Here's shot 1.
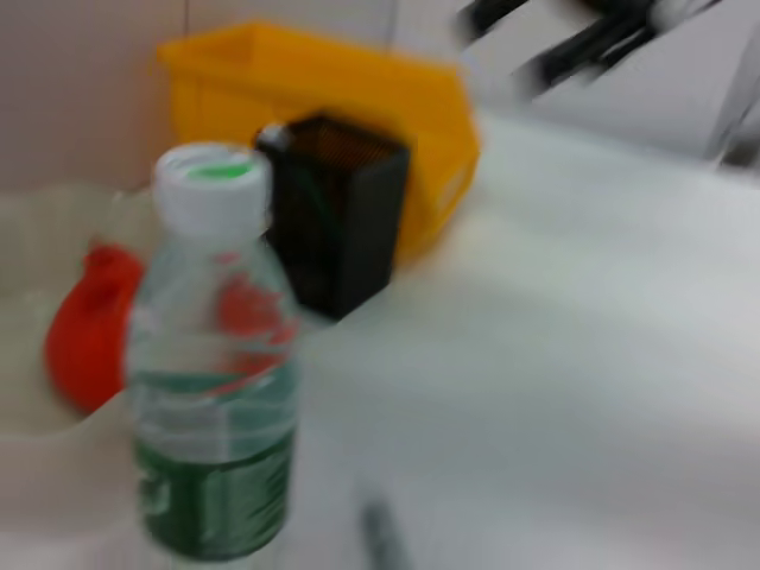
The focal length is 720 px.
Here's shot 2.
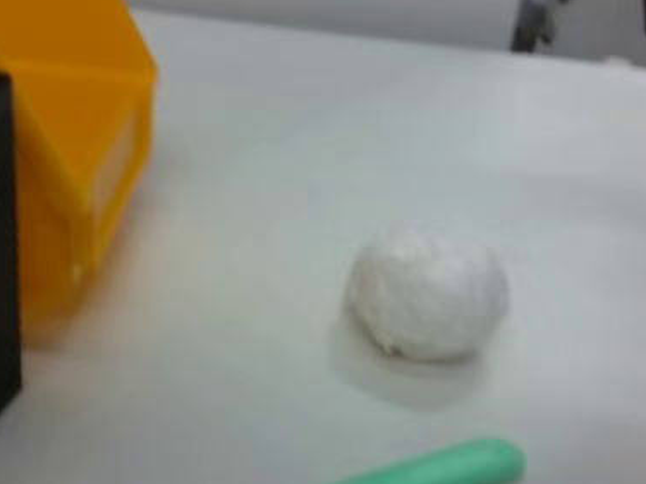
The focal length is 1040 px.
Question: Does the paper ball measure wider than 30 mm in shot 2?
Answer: yes

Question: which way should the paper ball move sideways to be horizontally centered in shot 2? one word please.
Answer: left

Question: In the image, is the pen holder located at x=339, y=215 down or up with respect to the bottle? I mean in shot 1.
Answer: up

